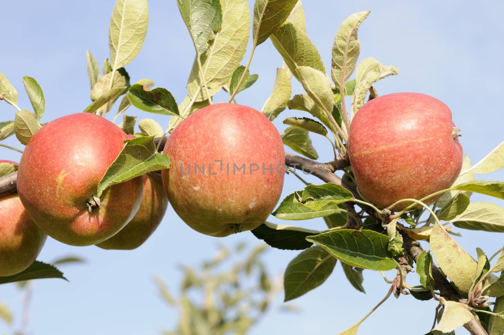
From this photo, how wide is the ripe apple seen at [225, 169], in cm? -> 7.0 cm.
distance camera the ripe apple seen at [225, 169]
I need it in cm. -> 38.6 cm.
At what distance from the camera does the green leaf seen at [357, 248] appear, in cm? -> 39.4 cm.
